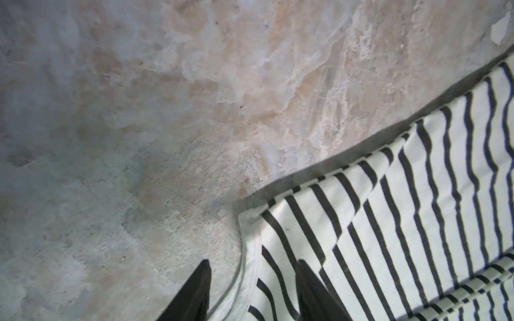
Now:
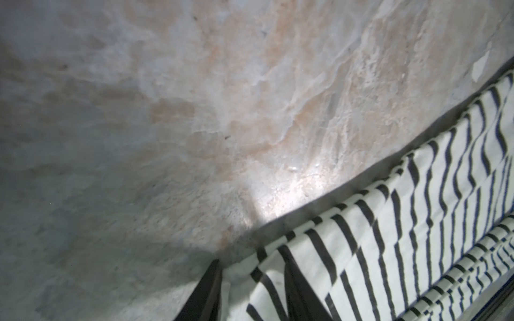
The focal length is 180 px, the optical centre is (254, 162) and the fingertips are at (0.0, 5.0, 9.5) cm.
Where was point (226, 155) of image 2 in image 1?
[241, 120]
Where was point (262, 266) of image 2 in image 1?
[271, 210]
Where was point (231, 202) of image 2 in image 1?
[247, 158]
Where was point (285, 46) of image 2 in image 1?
[283, 33]
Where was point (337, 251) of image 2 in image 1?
[338, 202]
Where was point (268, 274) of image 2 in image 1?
[278, 220]
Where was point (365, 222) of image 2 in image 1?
[367, 180]
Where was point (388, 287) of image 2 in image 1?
[412, 263]
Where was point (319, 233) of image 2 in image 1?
[321, 186]
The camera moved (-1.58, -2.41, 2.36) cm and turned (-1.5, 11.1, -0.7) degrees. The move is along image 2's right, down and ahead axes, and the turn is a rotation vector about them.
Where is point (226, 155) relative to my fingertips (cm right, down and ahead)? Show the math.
Match in image 1: (241, 120)
Lens distortion: small, but non-square pixels can throw off triangulation
Estimated depth ≈ 8.3 cm
Right of the camera = (x − centre x) × depth / focal length = (226 − 254) × 8.3 / 180 = -1.3 cm
Down from the camera = (y − centre y) × depth / focal length = (155 − 162) × 8.3 / 180 = -0.3 cm
Offset = (right, down, depth) − fingertips = (-1.3, -0.3, 8.3) − (0.0, 5.0, 9.5) = (-1.3, -5.3, -1.2) cm
Between the fingers? no
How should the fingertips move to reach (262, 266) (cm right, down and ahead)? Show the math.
Match in image 1: (271, 210)
Lens distortion: small
Corrected for the turn = (271, 210) rotated by (1.5, -11.1, 0.7) degrees = (235, 205)
Shift in y = 205 − 266 = -61 px
Pixels from centre = 205 − 162 = 43 px
Depth = (focal length × move down − pixels from centre × move ahead) / shift = (180 × (-2.41) − 43 × 2.36) / (-61) = (-433.8 − 101.48) / (-61) = -535.28 / (-61) = 8.8 cm
Right of the camera ≈ 0.4 cm
Down from the camera ≈ 4.7 cm
Offset = (right, down, depth) − fingertips = (0.4, 4.7, 8.8) − (0.0, 5.0, 9.5) = (0.4, -0.3, -0.7) cm
Between the fingers? yes
